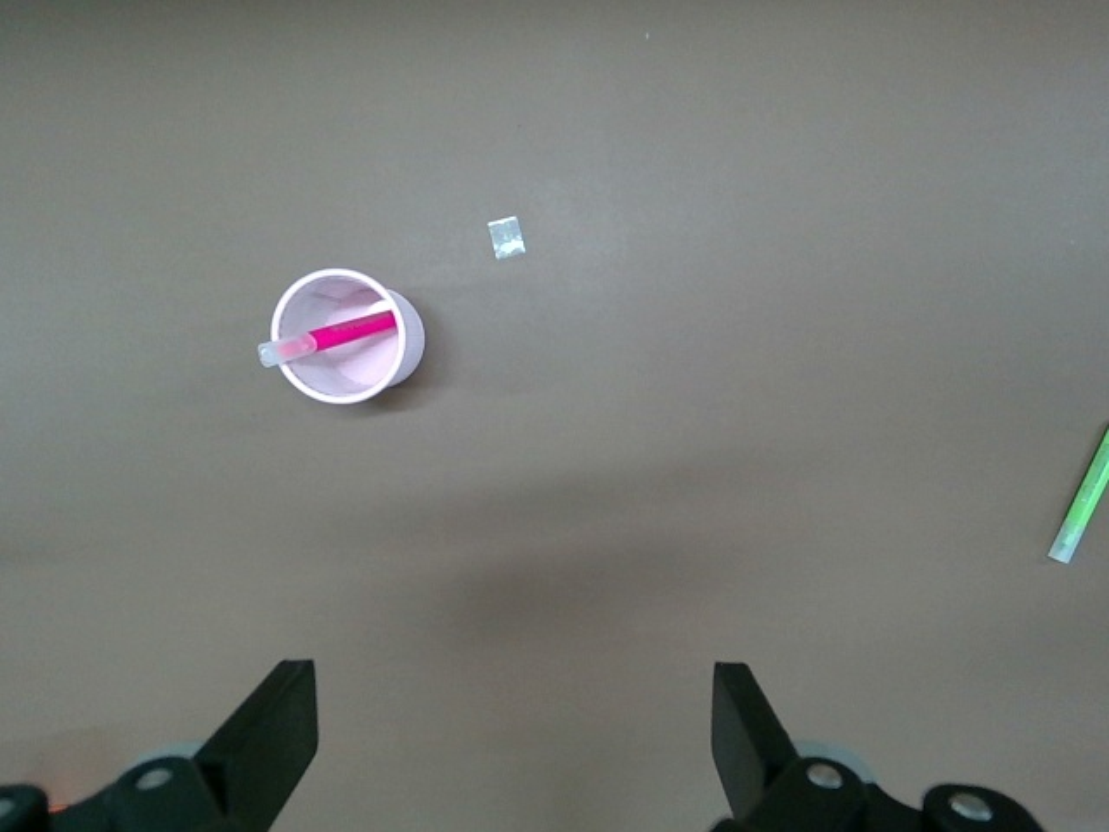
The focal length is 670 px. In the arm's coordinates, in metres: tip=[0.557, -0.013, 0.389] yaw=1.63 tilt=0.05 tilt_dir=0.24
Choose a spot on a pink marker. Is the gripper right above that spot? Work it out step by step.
Pink marker: at (283, 351)
Where the gripper would land: (543, 432)
Offset right in the picture ≈ -0.168 m
Offset up in the picture ≈ 0.074 m
Picture right, in the arm's axes = (cos(yaw), sin(yaw)) = (cos(1.63), sin(1.63)) = (-0.059, 0.998)
Picture up, in the arm's axes = (-sin(yaw), cos(yaw)) = (-0.998, -0.059)
Move = offset right × picture right + offset up × picture up = -0.168 × (-0.059, 0.998) + 0.074 × (-0.998, -0.059) = (-0.064, -0.172) m
Target = tip + move = (0.557, -0.013) + (-0.064, -0.172) = (0.493, -0.185) m
Distance to move = √((-0.064)² + (-0.172)²) = 0.184 m
Lined up (within 0.02 m)? 0.184 ≥ 0.02, so no
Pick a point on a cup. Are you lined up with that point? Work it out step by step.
Cup: at (349, 373)
Where the gripper would land: (543, 432)
Offset right in the picture ≈ -0.153 m
Offset up in the picture ≈ 0.052 m
Picture right, in the arm's axes = (cos(yaw), sin(yaw)) = (cos(1.63), sin(1.63)) = (-0.059, 0.998)
Picture up, in the arm's axes = (-sin(yaw), cos(yaw)) = (-0.998, -0.059)
Move = offset right × picture right + offset up × picture up = -0.153 × (-0.059, 0.998) + 0.052 × (-0.998, -0.059) = (-0.043, -0.156) m
Target = tip + move = (0.557, -0.013) + (-0.043, -0.156) = (0.514, -0.169) m
Distance to move = √((-0.043)² + (-0.156)²) = 0.162 m
Lined up (within 0.02 m)? 0.162 ≥ 0.02, so no
